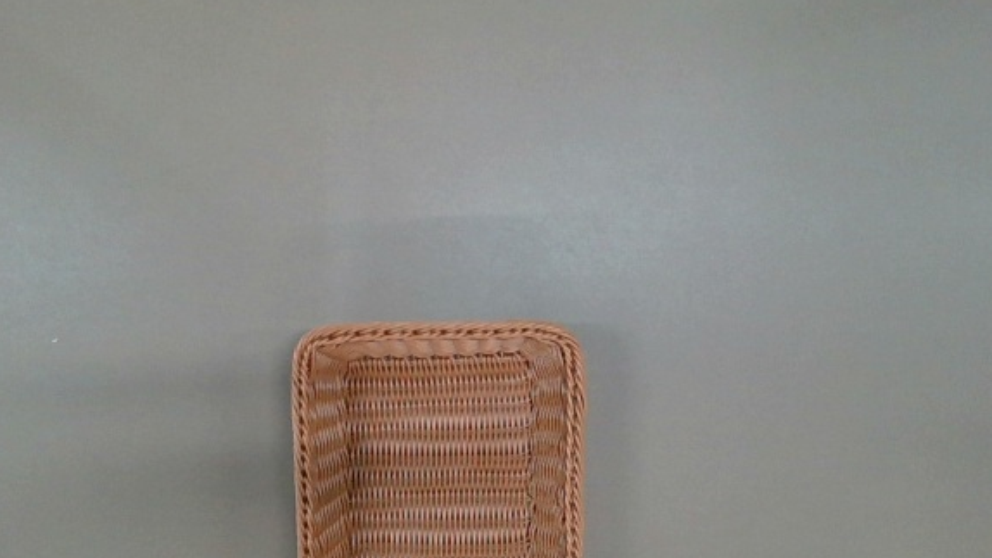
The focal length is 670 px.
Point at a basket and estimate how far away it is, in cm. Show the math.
Position in the image: (439, 432)
Opposite edges: (297, 517), (581, 514)
Span in the image = √((581 − 297)² + (517 − 514)²) = 284 px
True span ≈ 24.1 cm
Distance = focal length × true span / span in the image = 670 × 24.1 / 284 = 56.9 cm
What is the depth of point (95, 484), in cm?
62.2
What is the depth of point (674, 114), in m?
0.597
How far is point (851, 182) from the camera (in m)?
0.602
